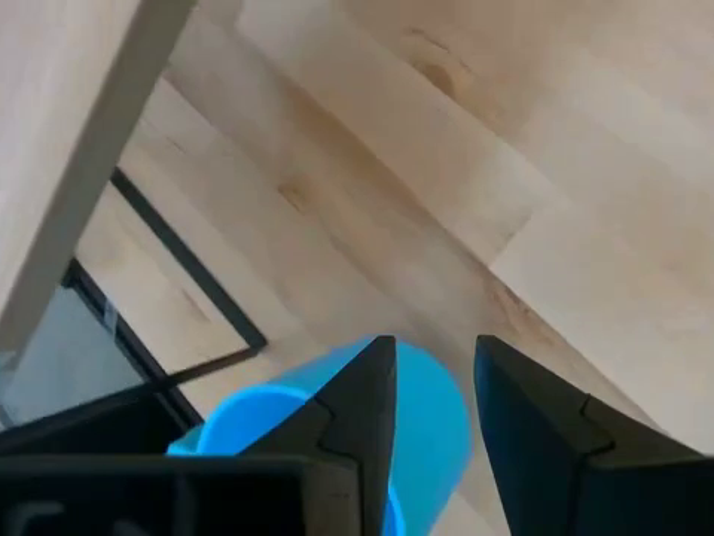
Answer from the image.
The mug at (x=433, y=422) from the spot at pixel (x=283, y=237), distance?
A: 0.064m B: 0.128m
B
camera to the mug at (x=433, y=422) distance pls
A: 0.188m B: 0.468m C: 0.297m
A
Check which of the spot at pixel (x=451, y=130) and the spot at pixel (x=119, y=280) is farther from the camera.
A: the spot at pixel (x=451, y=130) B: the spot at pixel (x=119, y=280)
B
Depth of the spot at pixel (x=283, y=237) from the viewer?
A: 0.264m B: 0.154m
A
